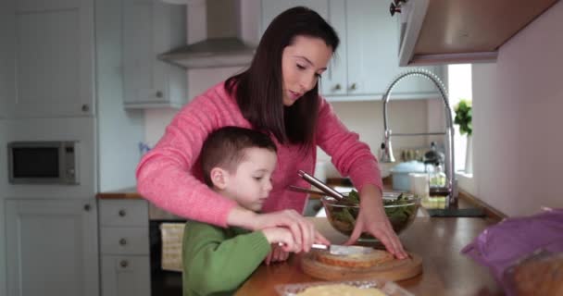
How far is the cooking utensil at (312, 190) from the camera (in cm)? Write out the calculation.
Opposite edges: (287, 187), (331, 195)
Actual size ~ 10.8 cm
Size in pixels = sqrt((331 - 287)**2 + (195 - 187)**2) = 45 px
Focal length ~ 470 px
Depth = focal length * actual size / size in pixels = 470 * 10.8 / 45 = 112.8 cm
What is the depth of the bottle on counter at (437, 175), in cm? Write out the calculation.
Opposite edges: (438, 164), (438, 187)
Actual size ~ 9.2 cm
Size in pixels = 187 - 164 = 23 px
Depth = focal length * actual size / size in pixels = 470 * 9.2 / 23 = 188.0 cm
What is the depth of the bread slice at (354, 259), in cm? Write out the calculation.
Opposite edges: (316, 259), (394, 258)
Actual size ~ 14.3 cm
Size in pixels = sqrt((394 - 316)**2 + (259 - 258)**2) = 78 px
Depth = focal length * actual size / size in pixels = 470 * 14.3 / 78 = 86.2 cm
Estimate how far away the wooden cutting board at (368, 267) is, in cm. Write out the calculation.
Opposite edges: (300, 264), (422, 266)
Actual size ~ 21.4 cm
Size in pixels = sqrt((422 - 300)**2 + (266 - 264)**2) = 122 px
Depth = focal length * actual size / size in pixels = 470 * 21.4 / 122 = 82.4 cm
